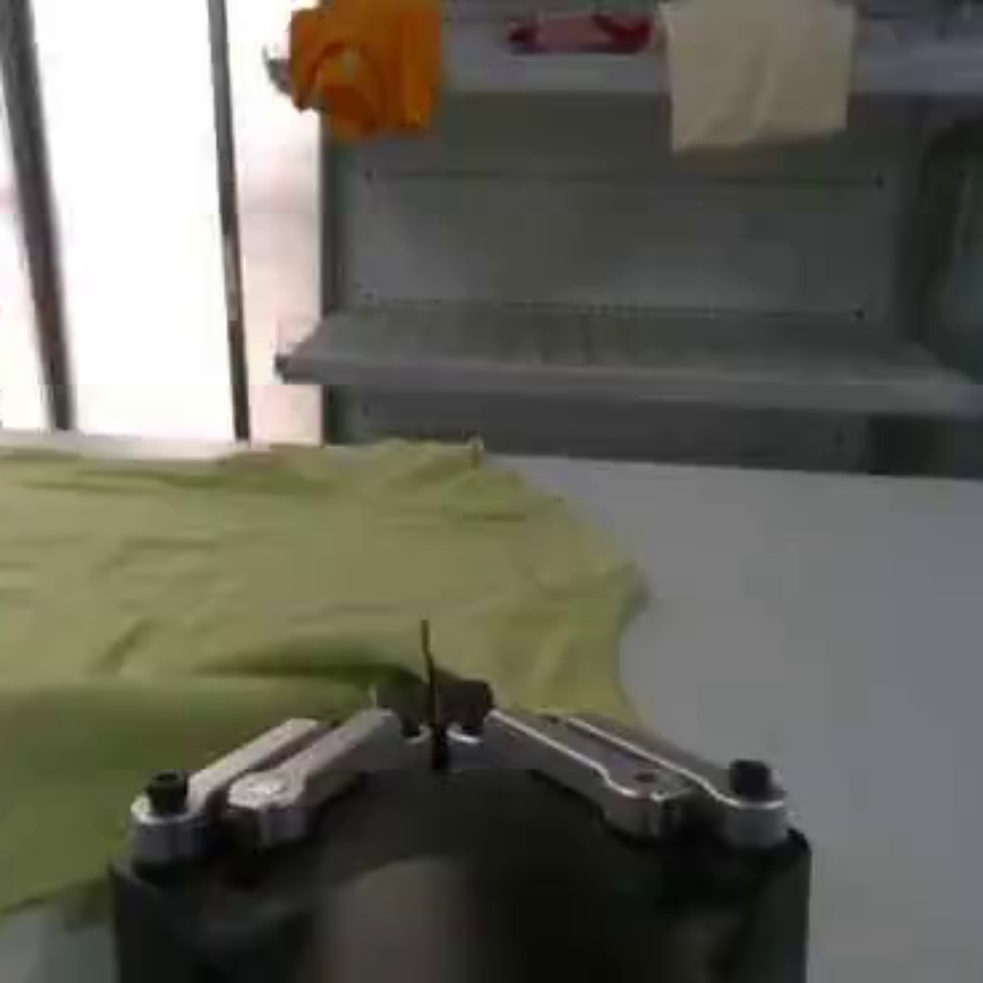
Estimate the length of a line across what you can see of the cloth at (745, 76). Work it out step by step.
Actual span ≈ 19.7 cm
Edges: (669, 76), (850, 76)
Apparent span = 850 − 669 = 181 px
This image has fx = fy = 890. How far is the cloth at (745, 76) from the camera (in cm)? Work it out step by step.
Depth = focal length × actual span ÷ apparent span = 890 × 19.7 ÷ 181 = 96.9 cm
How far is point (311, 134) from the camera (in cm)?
162.9
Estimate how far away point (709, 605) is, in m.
0.432
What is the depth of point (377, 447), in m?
0.628
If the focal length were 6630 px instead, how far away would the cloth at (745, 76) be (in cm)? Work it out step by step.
Depth = focal length × actual span ÷ apparent span = 6630 × 19.7 ÷ 181 = 721.6 cm
